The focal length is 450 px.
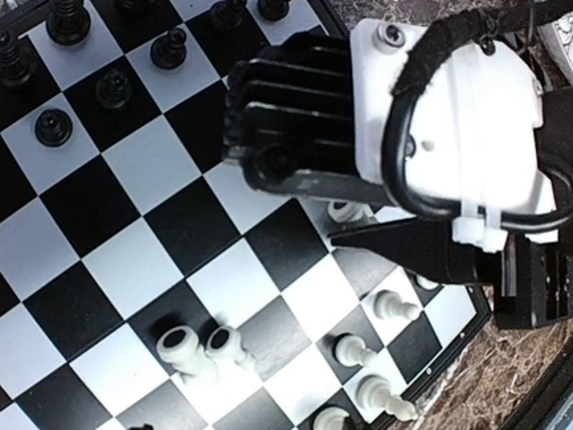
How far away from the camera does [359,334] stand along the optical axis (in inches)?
8.89

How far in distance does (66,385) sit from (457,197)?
0.167 meters

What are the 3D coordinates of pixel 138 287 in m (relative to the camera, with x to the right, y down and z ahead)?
(-0.062, 0.031, 0.181)

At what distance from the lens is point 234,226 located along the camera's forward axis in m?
0.199

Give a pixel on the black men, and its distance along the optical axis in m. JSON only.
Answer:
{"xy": [65, 12], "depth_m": 0.144}

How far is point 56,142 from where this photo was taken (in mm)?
163

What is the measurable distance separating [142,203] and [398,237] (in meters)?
0.104

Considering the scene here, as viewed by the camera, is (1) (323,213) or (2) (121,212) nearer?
(2) (121,212)

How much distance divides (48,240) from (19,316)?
0.115ft

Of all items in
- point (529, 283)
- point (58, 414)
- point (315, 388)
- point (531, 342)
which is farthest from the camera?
point (531, 342)

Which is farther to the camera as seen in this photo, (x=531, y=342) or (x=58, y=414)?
(x=531, y=342)

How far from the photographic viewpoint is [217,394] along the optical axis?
7.69 inches

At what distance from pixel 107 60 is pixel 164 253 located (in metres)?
0.087

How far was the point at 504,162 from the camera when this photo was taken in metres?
0.111

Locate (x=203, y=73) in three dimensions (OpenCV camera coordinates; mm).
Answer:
(-36, -63, 193)

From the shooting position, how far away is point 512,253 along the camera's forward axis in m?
0.129

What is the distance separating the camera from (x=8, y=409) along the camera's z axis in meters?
0.157

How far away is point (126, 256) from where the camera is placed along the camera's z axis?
17.9 centimetres
